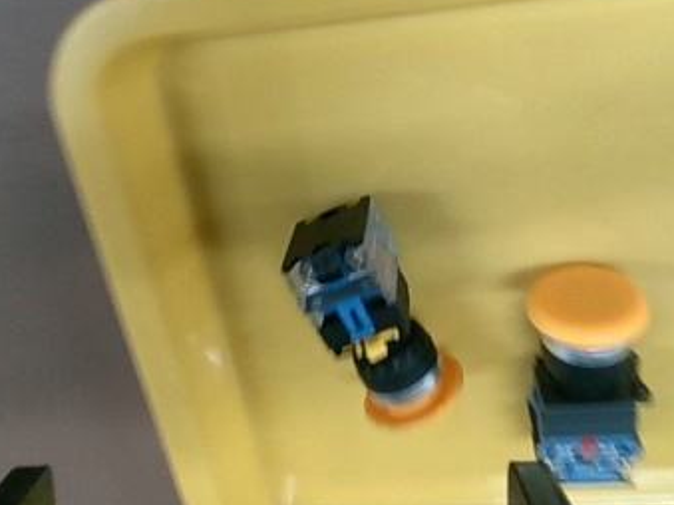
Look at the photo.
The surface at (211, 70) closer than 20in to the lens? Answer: yes
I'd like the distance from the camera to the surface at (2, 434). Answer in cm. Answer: ~35.1cm
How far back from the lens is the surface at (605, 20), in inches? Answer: ~9.0in
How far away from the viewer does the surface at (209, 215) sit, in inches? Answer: ~11.1in
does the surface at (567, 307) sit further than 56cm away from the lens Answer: no
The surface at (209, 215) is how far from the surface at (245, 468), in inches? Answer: ~4.6in
